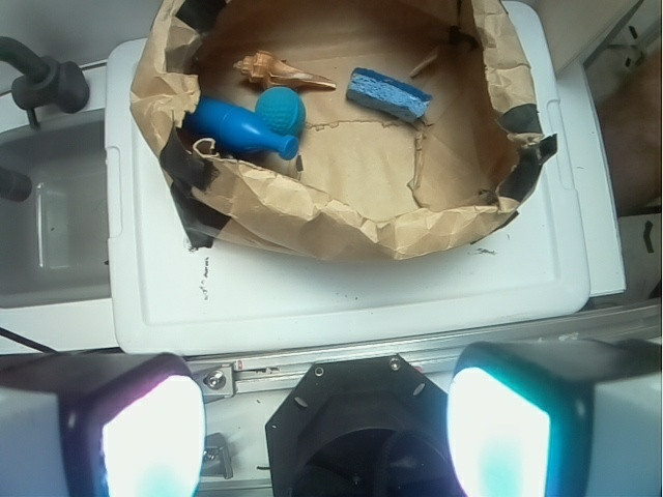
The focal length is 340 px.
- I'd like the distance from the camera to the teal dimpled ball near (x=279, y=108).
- Roughly 10.7 in.
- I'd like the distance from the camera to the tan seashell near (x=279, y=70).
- Roughly 11.4 in.
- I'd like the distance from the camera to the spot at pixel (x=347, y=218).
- Roughly 7.2 in.
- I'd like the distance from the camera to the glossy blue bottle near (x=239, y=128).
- Roughly 10.1 in.
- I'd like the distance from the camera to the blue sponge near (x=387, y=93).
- Roughly 11.0 in.
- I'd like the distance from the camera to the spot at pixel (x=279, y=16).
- Roughly 11.7 in.
